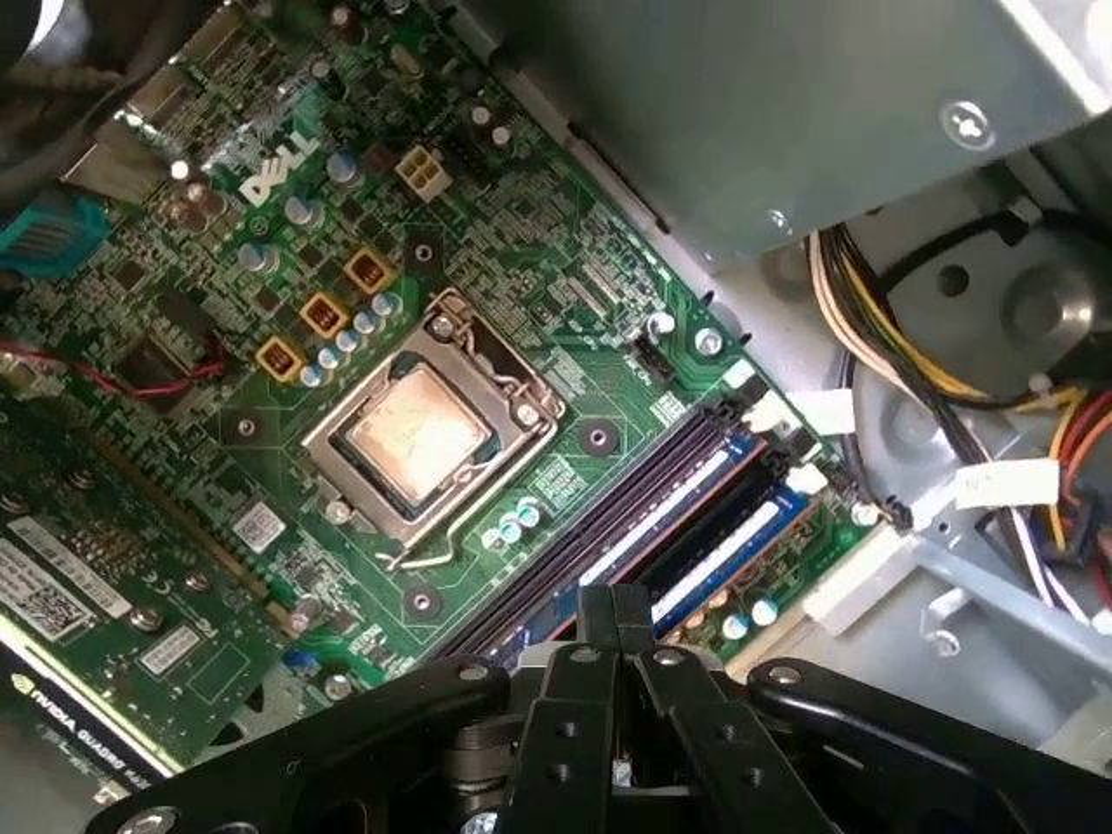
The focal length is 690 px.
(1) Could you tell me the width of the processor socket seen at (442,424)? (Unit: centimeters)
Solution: 7
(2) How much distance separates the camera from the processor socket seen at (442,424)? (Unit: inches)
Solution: 8
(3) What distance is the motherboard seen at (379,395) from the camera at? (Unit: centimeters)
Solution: 20
